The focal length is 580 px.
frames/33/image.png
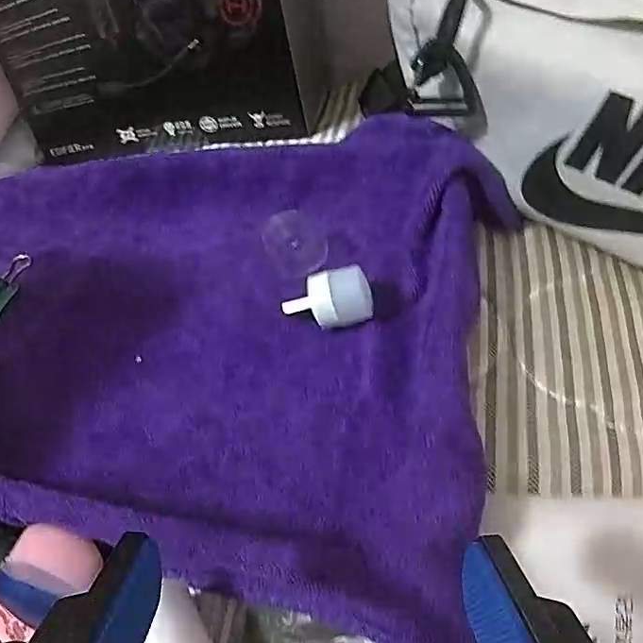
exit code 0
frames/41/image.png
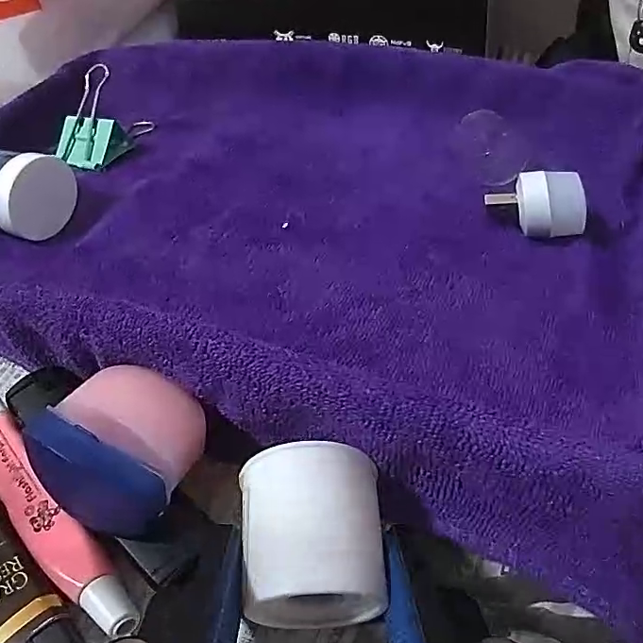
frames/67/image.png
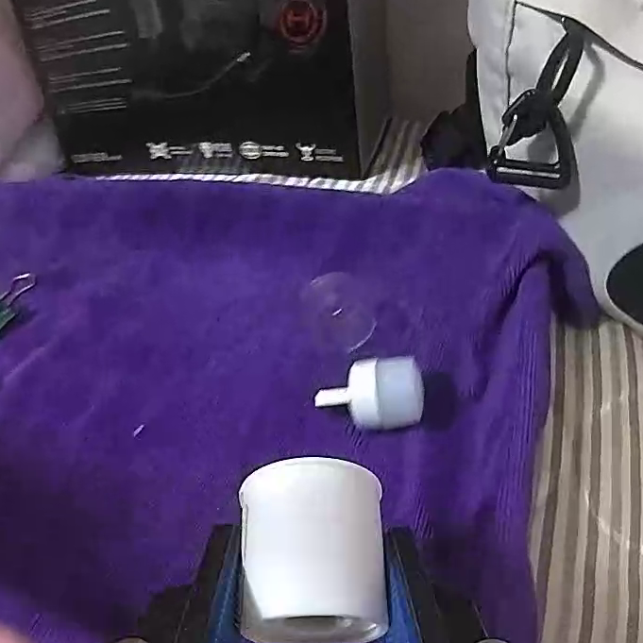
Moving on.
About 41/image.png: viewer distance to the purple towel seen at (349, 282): 0.18 m
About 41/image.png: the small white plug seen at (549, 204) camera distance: 0.17 m
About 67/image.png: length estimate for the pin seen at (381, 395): 0.04 m
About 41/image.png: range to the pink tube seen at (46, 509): 0.13 m
